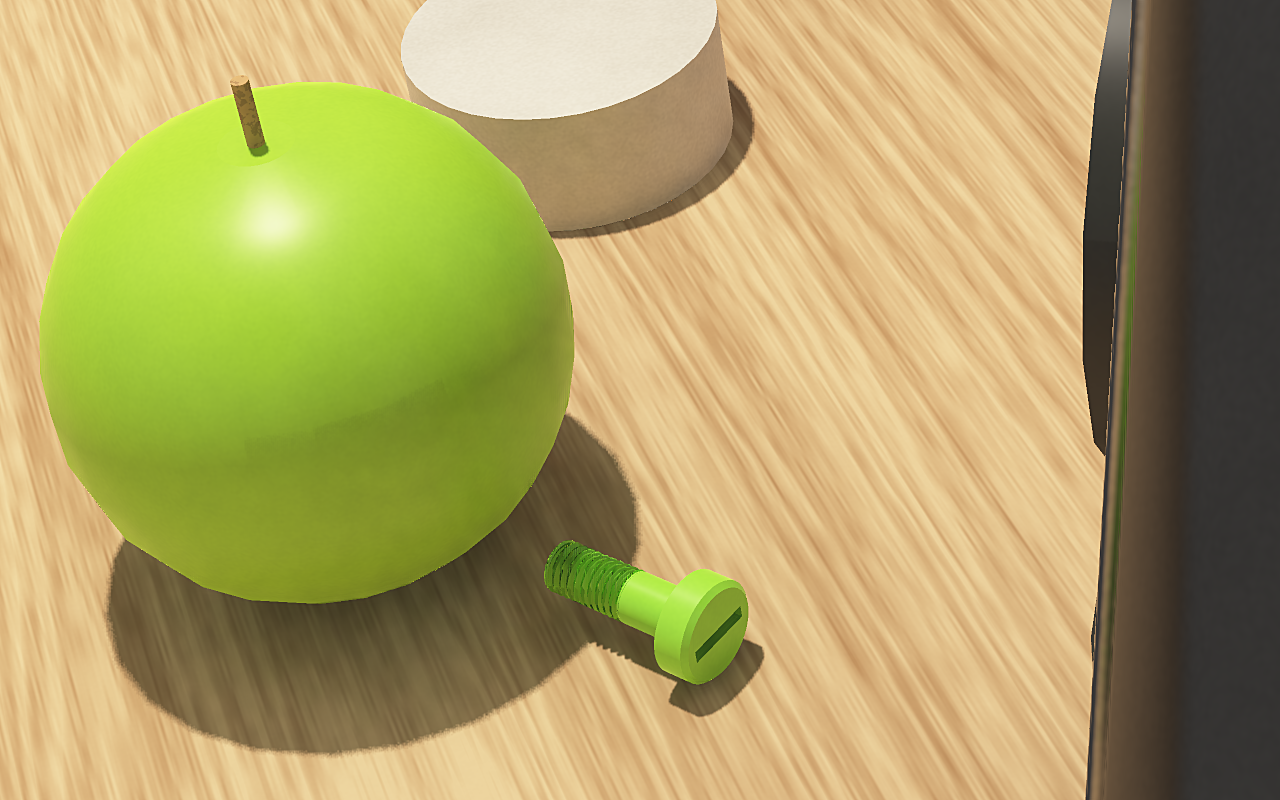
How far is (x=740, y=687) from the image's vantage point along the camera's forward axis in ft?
1.35

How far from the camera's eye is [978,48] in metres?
0.52

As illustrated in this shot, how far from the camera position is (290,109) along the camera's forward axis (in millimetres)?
413

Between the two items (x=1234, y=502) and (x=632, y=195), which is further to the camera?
(x=632, y=195)

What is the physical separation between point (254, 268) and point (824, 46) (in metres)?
0.17

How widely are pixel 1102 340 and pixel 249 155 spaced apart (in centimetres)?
14.3

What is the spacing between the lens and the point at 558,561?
1.382 ft

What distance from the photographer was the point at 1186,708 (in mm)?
191

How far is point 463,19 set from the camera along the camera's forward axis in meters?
0.51

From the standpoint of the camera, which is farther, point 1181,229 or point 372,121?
point 372,121

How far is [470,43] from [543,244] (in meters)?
0.10

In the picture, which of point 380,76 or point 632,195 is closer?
point 632,195

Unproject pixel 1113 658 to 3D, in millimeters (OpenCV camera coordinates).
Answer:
(32, 17, 200)

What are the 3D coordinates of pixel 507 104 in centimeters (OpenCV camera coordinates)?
(-2.2, -4.8, 48.9)

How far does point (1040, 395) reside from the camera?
0.45m

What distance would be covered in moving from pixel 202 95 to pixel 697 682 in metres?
0.19

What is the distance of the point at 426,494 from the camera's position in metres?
0.40
